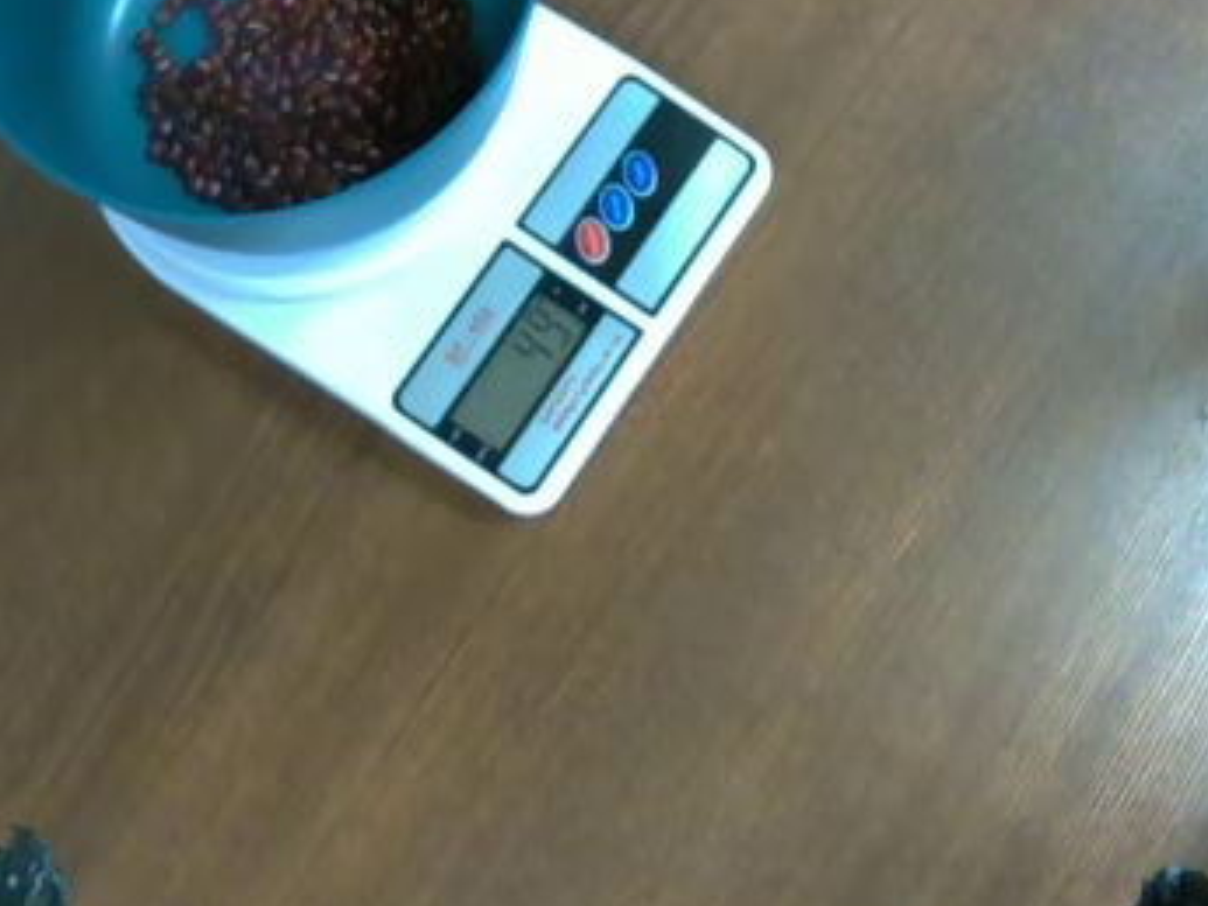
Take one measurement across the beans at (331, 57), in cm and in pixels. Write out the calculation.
Real span ≈ 11.1 cm
Endpoints: (137, 106), (470, 23)
Span in pixels = √((470 - 137)² + (106 - 23)²) = 343 px
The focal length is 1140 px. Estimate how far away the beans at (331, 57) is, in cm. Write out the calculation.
Depth = focal length · real span / span in pixels = 1140 · 11.1 / 343 = 36.9 cm
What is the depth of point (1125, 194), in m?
0.406
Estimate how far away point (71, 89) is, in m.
0.353
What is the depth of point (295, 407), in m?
0.393
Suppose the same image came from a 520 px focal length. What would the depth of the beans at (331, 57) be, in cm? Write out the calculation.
Depth = focal length · real span / span in pixels = 520 · 11.1 / 343 = 16.8 cm
